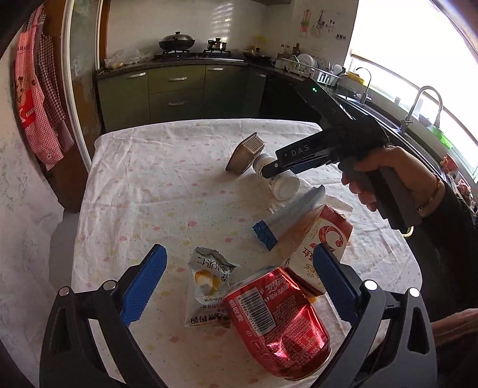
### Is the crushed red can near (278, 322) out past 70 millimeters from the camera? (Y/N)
Y

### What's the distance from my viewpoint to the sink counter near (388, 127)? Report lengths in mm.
639 millimeters

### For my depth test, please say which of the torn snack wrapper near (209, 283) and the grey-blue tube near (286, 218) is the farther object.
The grey-blue tube

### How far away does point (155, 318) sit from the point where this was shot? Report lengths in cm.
15.0 centimeters

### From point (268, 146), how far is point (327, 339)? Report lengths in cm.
38.7 centimeters

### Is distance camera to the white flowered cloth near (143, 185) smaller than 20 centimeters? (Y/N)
N

